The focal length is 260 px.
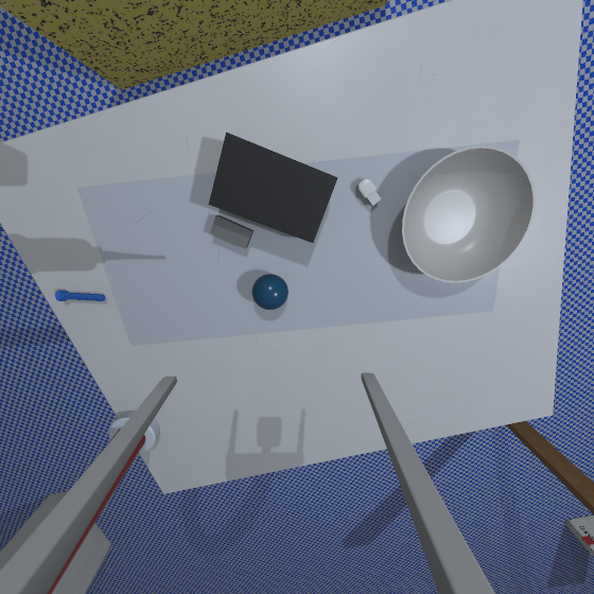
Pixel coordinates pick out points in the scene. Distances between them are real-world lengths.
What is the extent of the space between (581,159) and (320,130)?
1.18 metres

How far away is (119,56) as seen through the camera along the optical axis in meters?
0.71

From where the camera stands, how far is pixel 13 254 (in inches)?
40.39

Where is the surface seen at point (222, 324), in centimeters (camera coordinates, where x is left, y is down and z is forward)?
(13.1, 4.7, 45.7)

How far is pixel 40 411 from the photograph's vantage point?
1.27 m

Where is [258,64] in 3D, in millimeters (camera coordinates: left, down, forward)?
(51, -306, 342)

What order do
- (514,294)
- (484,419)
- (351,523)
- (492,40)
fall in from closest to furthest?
(492,40)
(514,294)
(484,419)
(351,523)

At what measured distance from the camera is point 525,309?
1.504ft

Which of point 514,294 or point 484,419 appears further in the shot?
point 484,419

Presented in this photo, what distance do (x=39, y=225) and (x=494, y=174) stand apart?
678 millimetres

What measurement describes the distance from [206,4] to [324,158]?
0.61m

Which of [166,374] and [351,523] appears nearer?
[166,374]

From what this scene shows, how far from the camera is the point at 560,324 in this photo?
115.3cm

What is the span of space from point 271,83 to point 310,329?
0.37 meters

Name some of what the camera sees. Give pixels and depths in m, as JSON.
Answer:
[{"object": "ball", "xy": [269, 292], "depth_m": 0.381}, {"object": "bowl", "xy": [468, 213], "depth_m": 0.399}, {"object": "plug", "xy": [368, 191], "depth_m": 0.377}, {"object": "box", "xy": [271, 188], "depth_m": 0.336}, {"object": "block", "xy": [231, 231], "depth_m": 0.388}, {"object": "bolt", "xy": [77, 296], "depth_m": 0.427}]

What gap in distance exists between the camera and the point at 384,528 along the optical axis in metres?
1.58

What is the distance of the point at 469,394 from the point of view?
0.52m

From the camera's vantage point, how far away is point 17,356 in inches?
46.15
